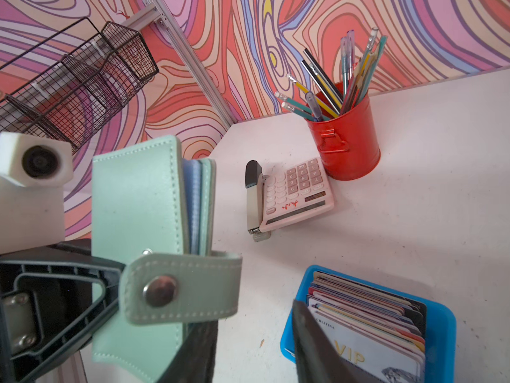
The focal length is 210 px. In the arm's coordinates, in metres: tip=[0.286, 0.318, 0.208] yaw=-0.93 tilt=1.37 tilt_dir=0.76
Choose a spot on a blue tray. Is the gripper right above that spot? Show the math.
Blue tray: pixel (441, 326)
Going straight down, the gripper lands at: (248, 313)
Offset right in the picture ≈ 0.088 m
Offset up in the picture ≈ 0.024 m (measured parallel to the ground, though from here the point appears below the landing spot)
Picture right, in the arm's axes = (cos(yaw), sin(yaw)) = (cos(-0.93), sin(-0.93)) = (0.598, -0.802)
Picture up, in the arm's axes = (-sin(yaw), cos(yaw)) = (0.802, 0.598)
Move = offset right × picture right + offset up × picture up = 0.088 × (0.598, -0.802) + 0.024 × (0.802, 0.598) = (0.072, -0.056) m
New position = tip + move = (0.286, 0.318) + (0.072, -0.056) = (0.358, 0.262) m
Length of the move = √(0.072² + (-0.056)²) = 0.091 m
Lined up (within 0.02 m)? 0.091 ≥ 0.02, so no
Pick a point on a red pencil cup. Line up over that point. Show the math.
Red pencil cup: pixel (345, 136)
Going straight down, the gripper lands at: (248, 313)
Offset right in the picture ≈ 0.099 m
Offset up in the picture ≈ 0.236 m
Picture right, in the arm's axes = (cos(yaw), sin(yaw)) = (cos(-0.93), sin(-0.93)) = (0.598, -0.802)
Picture up, in the arm's axes = (-sin(yaw), cos(yaw)) = (0.802, 0.598)
Move = offset right × picture right + offset up × picture up = 0.099 × (0.598, -0.802) + 0.236 × (0.802, 0.598) = (0.248, 0.062) m
New position = tip + move = (0.286, 0.318) + (0.248, 0.062) = (0.534, 0.380) m
Length of the move = √(0.248² + 0.062²) = 0.256 m
Lined up to begin with (within 0.02 m)? 0.256 ≥ 0.02, so no
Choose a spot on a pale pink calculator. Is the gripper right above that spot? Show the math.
Pale pink calculator: pixel (296, 188)
Going straight down, the gripper lands at: (248, 313)
Offset right in the picture ≈ 0.002 m
Offset up in the picture ≈ 0.247 m
Picture right, in the arm's axes = (cos(yaw), sin(yaw)) = (cos(-0.93), sin(-0.93)) = (0.598, -0.802)
Picture up, in the arm's axes = (-sin(yaw), cos(yaw)) = (0.802, 0.598)
Move = offset right × picture right + offset up × picture up = 0.002 × (0.598, -0.802) + 0.247 × (0.802, 0.598) = (0.199, 0.146) m
New position = tip + move = (0.286, 0.318) + (0.199, 0.146) = (0.485, 0.464) m
Length of the move = √(0.199² + 0.146²) = 0.247 m
Lined up (within 0.02 m)? 0.247 ≥ 0.02, so no
